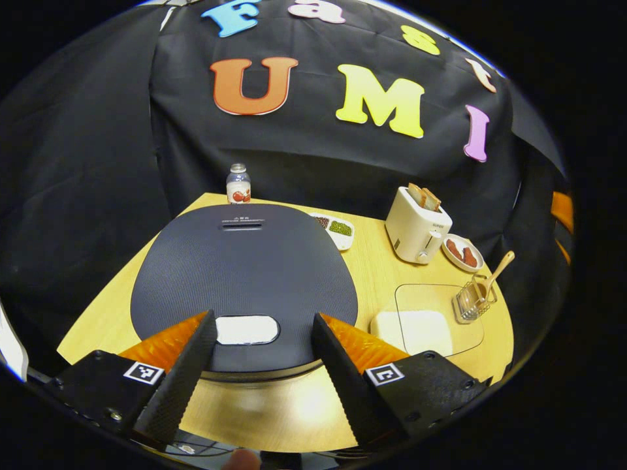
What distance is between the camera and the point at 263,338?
12.9 centimetres

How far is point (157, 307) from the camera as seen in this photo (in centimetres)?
12.6

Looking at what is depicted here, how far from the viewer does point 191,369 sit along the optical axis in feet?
0.23

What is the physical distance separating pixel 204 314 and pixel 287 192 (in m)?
0.67

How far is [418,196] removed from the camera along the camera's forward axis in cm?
48.8

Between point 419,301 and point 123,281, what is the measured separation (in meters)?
0.59

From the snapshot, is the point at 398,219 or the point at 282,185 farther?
the point at 282,185

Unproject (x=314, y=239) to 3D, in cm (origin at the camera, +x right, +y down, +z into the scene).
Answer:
(0.1, 0.6, 24.1)

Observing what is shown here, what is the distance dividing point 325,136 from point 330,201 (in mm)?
268

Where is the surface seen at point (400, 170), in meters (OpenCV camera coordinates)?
(0.332, -0.268, 0.696)

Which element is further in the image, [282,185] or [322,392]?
[282,185]

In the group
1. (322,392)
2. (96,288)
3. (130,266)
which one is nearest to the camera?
(322,392)

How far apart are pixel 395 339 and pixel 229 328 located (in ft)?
0.90

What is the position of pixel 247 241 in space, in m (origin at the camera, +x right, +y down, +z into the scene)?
(-0.072, 0.008, 0.219)

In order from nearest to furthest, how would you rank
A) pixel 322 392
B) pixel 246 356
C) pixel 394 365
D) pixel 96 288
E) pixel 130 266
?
pixel 394 365 < pixel 246 356 < pixel 322 392 < pixel 130 266 < pixel 96 288

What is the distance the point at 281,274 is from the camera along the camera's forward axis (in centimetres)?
18.8

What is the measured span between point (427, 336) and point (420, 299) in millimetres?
83

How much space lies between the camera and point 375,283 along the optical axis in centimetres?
43.5

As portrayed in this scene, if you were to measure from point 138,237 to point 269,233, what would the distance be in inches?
29.56

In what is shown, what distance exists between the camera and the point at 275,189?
0.73 m

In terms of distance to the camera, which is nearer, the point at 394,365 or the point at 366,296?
the point at 394,365

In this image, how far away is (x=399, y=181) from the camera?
719 millimetres

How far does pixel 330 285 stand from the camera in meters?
0.19
